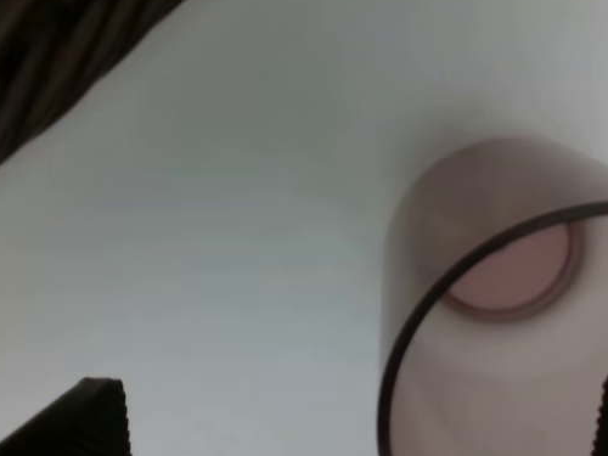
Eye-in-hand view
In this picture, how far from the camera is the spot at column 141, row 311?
Along the camera's viewing axis, the spot at column 141, row 311 is 0.221 meters out.
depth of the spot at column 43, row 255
In this image, the depth of the spot at column 43, row 255 is roughly 0.219 meters.
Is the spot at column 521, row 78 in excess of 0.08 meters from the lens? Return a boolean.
true
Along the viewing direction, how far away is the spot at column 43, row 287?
The spot at column 43, row 287 appears at a camera distance of 0.221 meters.
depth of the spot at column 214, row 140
Relative to the camera, the spot at column 214, row 140 sits at a depth of 0.206 meters.
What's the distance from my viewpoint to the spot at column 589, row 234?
From the lens, the spot at column 589, row 234 is about 0.203 meters away.
